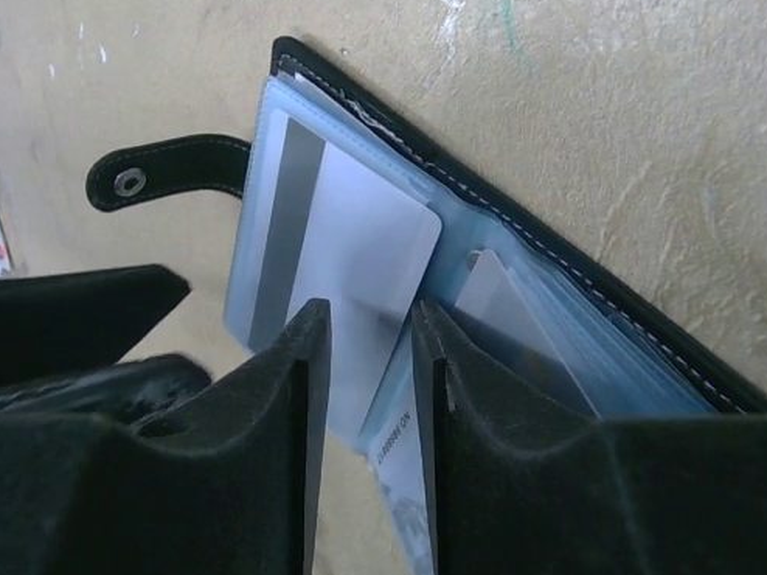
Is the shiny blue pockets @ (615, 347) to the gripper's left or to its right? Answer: Right.
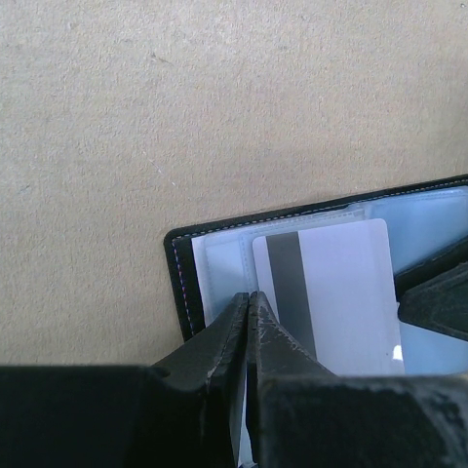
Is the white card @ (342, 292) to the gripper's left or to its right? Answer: Right.
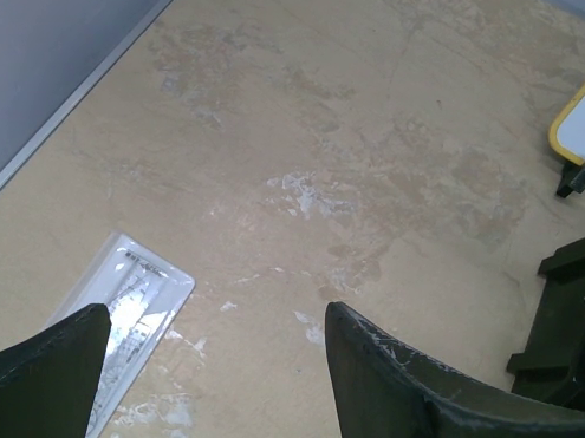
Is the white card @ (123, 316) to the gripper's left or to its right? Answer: Left.
